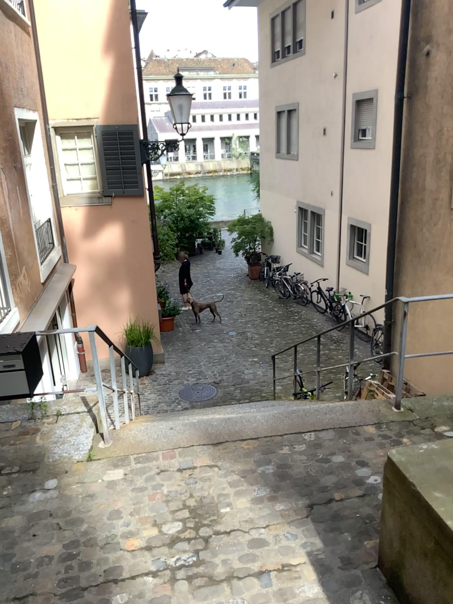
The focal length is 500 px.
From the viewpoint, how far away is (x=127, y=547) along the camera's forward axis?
2.65m

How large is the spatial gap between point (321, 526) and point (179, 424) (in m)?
1.41

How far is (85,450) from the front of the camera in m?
3.51

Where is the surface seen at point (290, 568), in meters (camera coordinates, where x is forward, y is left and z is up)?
(2.47, -0.32, -1.35)

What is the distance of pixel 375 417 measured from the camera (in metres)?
3.74

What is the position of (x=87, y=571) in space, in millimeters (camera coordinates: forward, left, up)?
(2508, 693, -1383)

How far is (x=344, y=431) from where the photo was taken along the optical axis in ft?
11.8

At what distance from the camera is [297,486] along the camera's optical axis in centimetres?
305

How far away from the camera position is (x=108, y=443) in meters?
3.58

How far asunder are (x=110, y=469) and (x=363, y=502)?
1.60 m

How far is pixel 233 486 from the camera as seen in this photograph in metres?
3.08

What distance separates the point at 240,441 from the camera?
355 centimetres

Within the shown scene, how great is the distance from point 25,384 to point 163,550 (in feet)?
4.20

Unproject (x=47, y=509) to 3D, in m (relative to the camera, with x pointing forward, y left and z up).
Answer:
(2.95, 1.05, -1.27)

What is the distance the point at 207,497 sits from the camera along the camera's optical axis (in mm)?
2988
